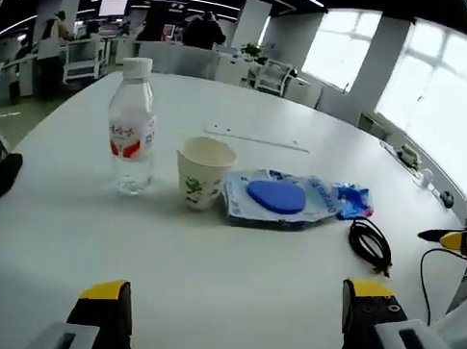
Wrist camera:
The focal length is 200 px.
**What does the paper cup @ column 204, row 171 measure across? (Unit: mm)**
62

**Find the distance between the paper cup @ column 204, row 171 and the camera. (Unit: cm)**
22.4

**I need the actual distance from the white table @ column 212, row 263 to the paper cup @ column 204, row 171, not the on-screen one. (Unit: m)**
0.104

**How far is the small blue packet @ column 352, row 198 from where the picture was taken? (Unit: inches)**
15.7

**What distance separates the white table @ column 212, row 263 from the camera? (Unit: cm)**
21.9

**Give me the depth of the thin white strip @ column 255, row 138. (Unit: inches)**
19.4

